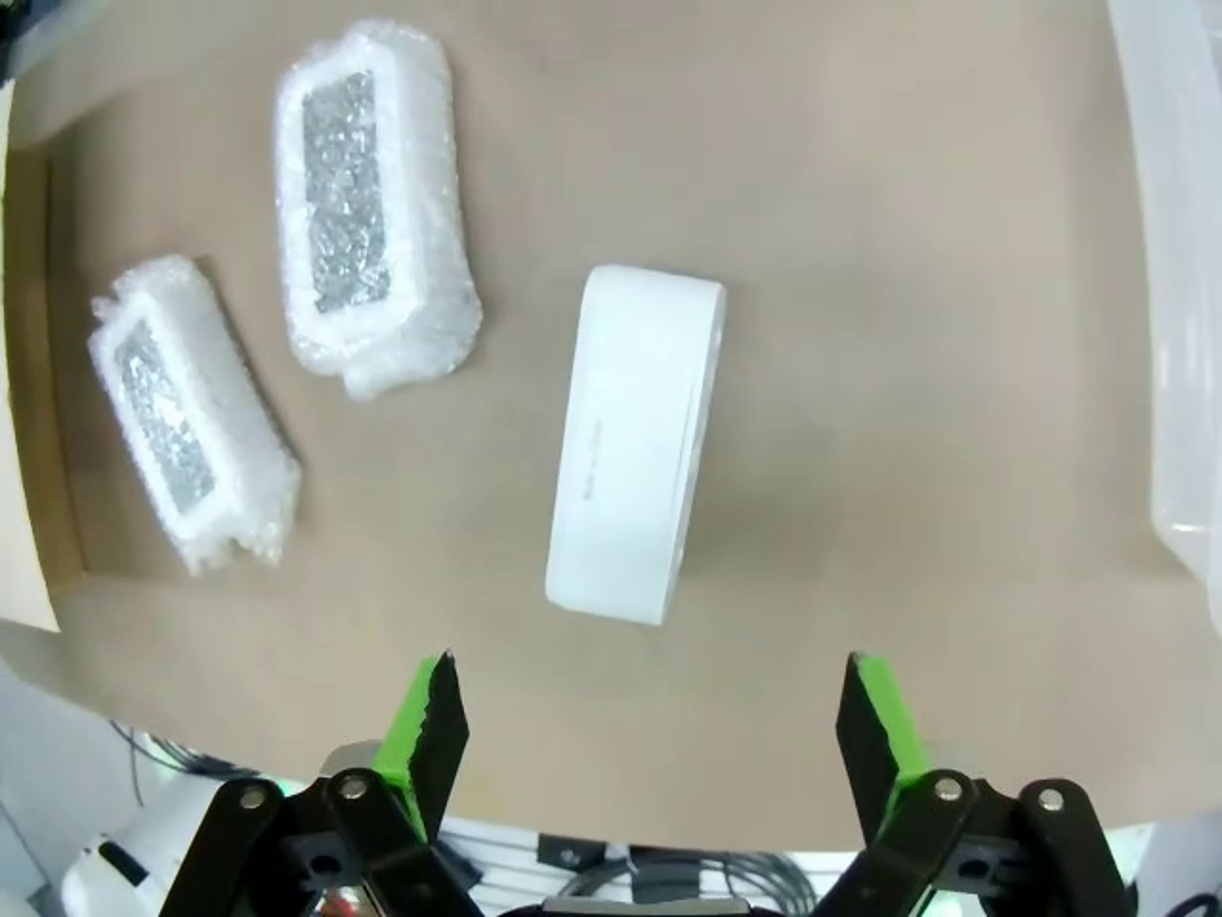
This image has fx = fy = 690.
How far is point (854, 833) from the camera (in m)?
0.335
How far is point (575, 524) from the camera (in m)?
0.253
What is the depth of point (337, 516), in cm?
35.6
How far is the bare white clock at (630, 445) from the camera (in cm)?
25.6
